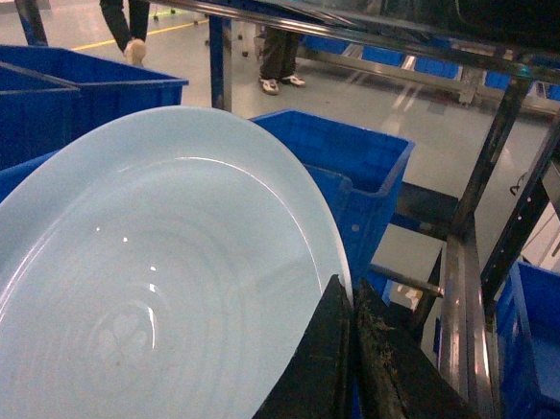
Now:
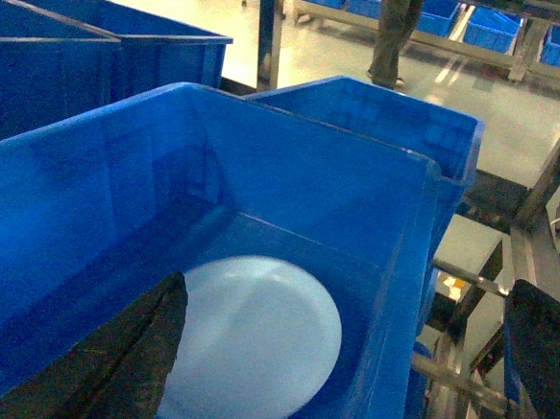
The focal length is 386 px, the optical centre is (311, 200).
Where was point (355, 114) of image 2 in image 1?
[303, 143]
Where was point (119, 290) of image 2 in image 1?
hidden
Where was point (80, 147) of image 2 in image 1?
hidden
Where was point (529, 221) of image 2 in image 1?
[463, 228]
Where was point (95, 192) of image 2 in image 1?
hidden
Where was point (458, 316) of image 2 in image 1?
[417, 323]
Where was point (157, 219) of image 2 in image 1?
hidden
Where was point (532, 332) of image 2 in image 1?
on the gripper
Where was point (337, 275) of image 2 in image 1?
hidden
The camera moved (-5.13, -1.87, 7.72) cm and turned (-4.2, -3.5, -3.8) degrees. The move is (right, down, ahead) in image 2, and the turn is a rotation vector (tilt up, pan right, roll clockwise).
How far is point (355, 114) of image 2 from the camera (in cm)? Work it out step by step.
Same point in image 1: (303, 143)
Lens distortion: small
Corrected for the turn = (303, 143) rotated by (4.2, 3.5, 3.8) degrees = (331, 114)
Shift in x = 331 - 355 = -24 px
Pixels from centre = 331 - 311 = 20 px
Depth = (focal length * move right - pixels from centre * move ahead) / shift = (386 * (-5.13) - 20 * 7.72) / (-24) = (-1980.18 - 154.4) / (-24) = -2134.58 / (-24) = 88.9 cm
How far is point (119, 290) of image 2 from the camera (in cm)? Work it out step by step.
Same point in image 1: hidden, so can't triangulate
Depth by eye ~ 39.8 cm
